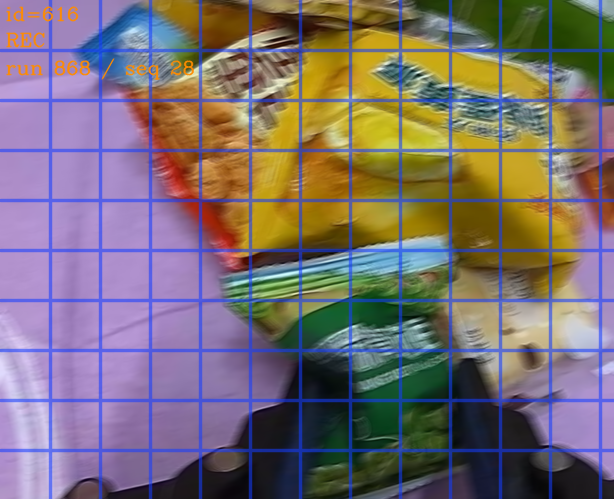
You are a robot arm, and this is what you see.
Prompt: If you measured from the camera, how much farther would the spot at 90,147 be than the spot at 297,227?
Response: roughly 53 mm

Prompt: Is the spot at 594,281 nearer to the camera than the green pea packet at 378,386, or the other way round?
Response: the green pea packet at 378,386

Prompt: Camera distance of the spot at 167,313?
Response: roughly 139 mm

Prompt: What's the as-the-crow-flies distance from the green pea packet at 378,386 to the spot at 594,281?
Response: roughly 122 mm

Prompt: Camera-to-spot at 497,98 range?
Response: roughly 123 mm

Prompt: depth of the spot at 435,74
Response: roughly 125 mm

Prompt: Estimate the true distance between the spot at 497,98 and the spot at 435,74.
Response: roughly 19 mm

